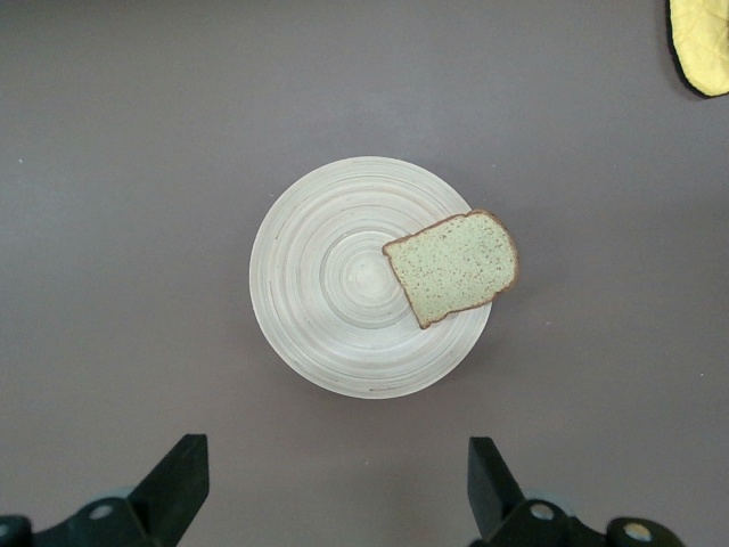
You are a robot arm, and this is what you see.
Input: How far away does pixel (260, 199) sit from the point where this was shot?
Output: Roughly 57.2 cm.
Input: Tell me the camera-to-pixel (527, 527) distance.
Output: Roughly 9.9 cm.
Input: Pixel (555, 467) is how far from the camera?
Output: Roughly 60.1 cm.
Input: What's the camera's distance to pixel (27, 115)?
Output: Roughly 56.7 cm.
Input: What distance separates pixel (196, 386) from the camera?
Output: Roughly 61.5 cm.
